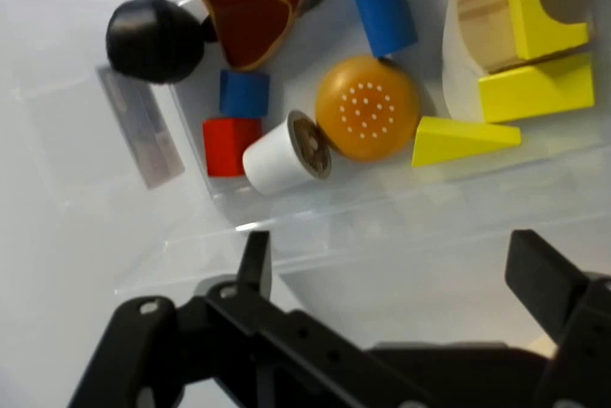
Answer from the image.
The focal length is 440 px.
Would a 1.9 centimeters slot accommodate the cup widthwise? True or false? False
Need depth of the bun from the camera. About 27.5 centimeters
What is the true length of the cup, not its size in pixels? About 6.0 centimeters
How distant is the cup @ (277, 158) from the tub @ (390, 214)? About 9.8 centimeters
